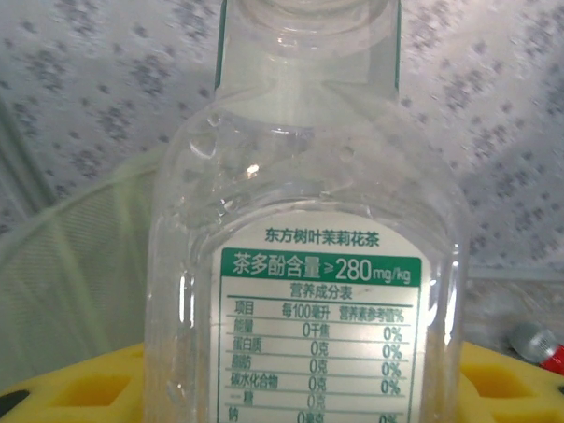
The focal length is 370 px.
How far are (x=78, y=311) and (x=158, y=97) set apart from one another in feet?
0.820

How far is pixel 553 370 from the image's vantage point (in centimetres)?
45.2

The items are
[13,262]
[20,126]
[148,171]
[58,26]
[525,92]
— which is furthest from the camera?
[20,126]

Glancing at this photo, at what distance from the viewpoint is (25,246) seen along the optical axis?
249mm

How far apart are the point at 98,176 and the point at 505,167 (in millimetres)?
551

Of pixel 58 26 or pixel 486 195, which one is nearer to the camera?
pixel 58 26

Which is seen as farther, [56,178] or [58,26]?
[56,178]

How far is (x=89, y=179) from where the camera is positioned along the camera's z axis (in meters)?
0.515

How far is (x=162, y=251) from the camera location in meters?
0.064

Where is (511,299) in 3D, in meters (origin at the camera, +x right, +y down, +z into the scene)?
(0.352, 0.135, 0.556)

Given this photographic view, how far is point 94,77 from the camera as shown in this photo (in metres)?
0.409

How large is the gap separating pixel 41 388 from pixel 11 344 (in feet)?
0.732

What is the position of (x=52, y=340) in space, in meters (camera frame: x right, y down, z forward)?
(-0.171, 0.096, 0.270)

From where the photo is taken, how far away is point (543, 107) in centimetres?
41.6

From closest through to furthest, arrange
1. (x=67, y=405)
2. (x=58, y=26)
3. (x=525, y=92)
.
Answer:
(x=67, y=405), (x=58, y=26), (x=525, y=92)

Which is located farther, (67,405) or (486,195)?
(486,195)

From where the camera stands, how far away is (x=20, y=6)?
14.17 inches

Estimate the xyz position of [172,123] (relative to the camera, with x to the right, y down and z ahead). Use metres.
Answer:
(-0.134, -0.107, 0.449)

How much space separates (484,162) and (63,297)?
490mm

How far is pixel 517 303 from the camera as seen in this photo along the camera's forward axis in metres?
0.551

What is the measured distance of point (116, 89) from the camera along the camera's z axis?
0.418 meters

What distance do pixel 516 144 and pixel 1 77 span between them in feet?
2.017

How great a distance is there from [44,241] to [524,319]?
608 millimetres
